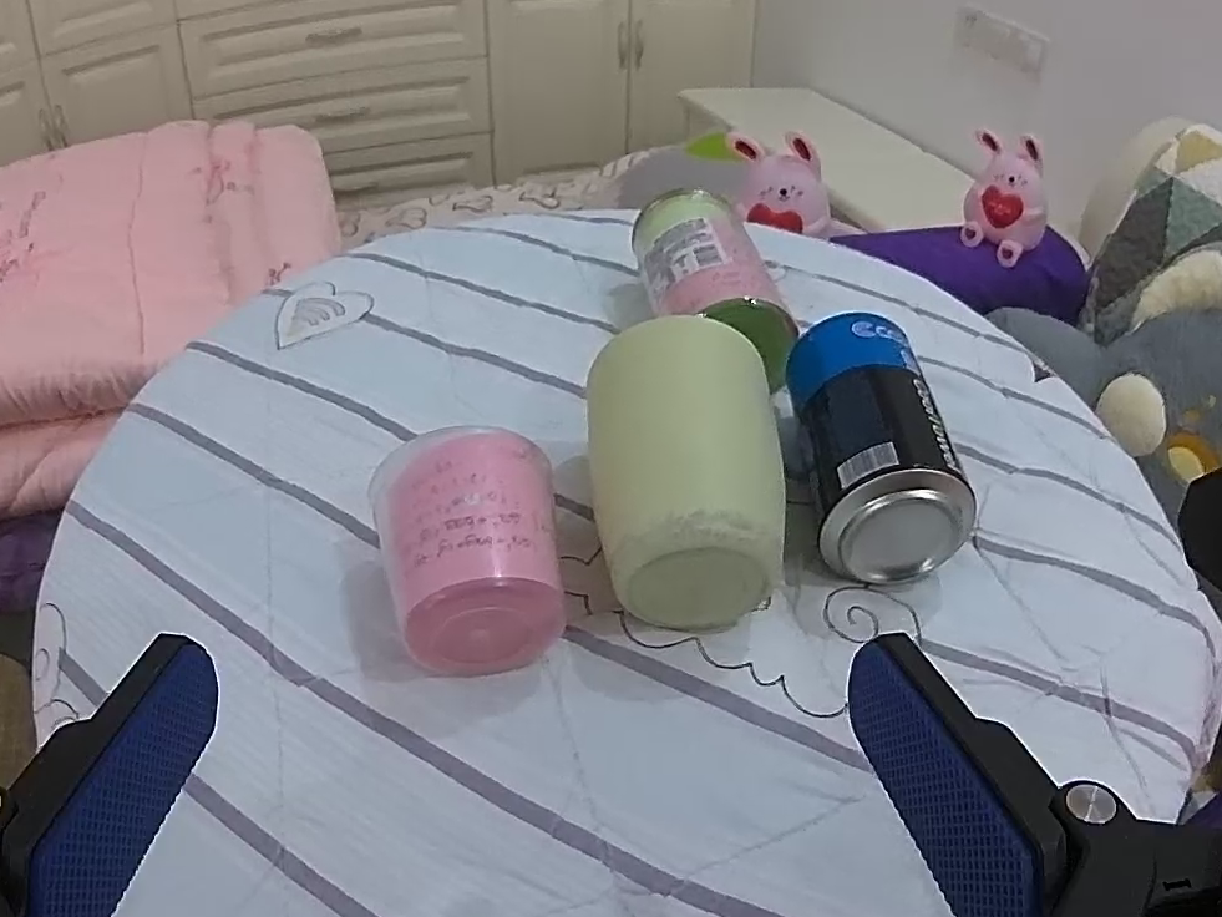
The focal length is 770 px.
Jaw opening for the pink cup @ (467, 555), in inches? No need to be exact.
2 in.

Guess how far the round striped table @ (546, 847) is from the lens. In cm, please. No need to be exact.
21 cm.

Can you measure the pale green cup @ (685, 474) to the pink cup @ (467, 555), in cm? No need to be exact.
8 cm.

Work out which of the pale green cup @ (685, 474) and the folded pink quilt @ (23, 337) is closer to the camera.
The pale green cup.

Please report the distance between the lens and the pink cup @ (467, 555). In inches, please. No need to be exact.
9 in.

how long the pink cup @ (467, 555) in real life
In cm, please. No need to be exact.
9 cm.

